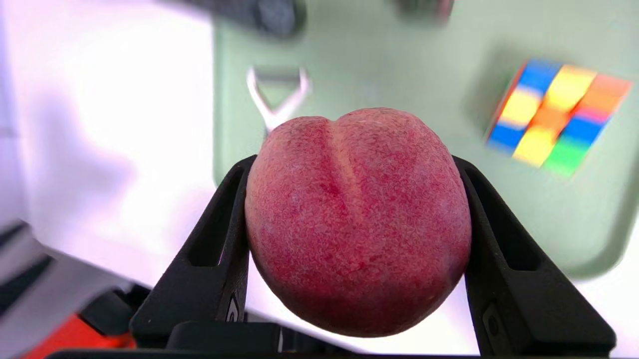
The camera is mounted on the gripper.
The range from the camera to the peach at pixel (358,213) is 78 millimeters.
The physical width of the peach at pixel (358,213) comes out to 60 millimeters.
